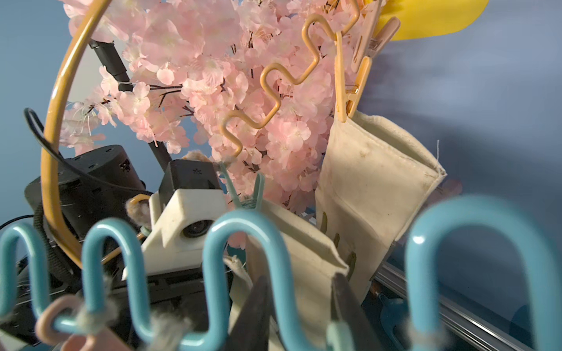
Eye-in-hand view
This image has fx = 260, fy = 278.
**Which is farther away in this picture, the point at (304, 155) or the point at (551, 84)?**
the point at (304, 155)

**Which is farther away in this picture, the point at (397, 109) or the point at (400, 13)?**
the point at (397, 109)

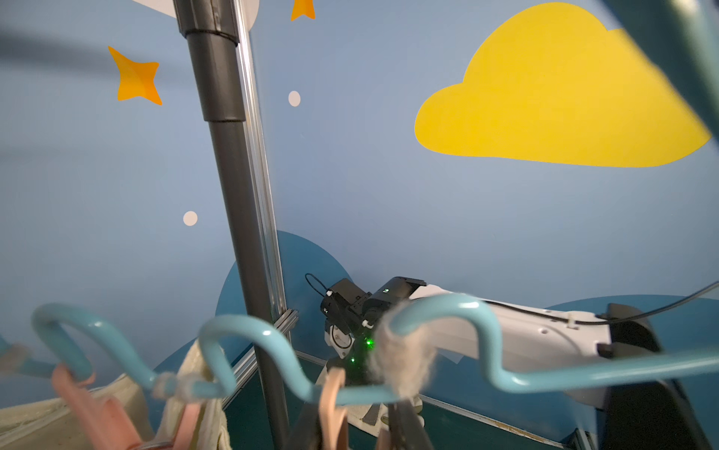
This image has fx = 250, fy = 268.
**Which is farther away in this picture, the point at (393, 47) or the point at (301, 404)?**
the point at (301, 404)

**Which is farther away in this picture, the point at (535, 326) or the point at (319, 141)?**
the point at (319, 141)

